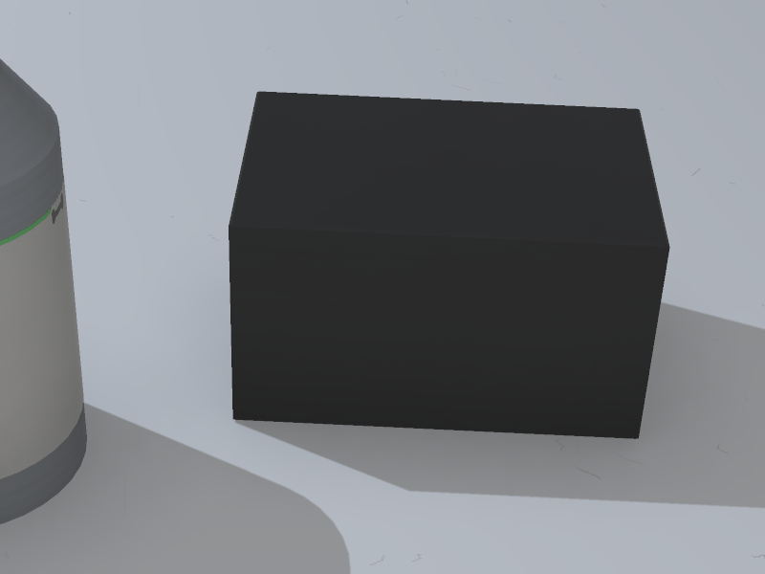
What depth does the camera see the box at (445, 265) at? About 420 mm.
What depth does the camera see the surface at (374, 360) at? About 438 mm.
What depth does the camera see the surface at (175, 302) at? About 499 mm.
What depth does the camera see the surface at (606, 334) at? About 430 mm.
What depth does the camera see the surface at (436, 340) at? About 433 mm.
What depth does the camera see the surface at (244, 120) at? About 600 mm.
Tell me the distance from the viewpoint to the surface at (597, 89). The depth is 632 mm.
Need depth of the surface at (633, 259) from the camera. It's about 417 mm away.
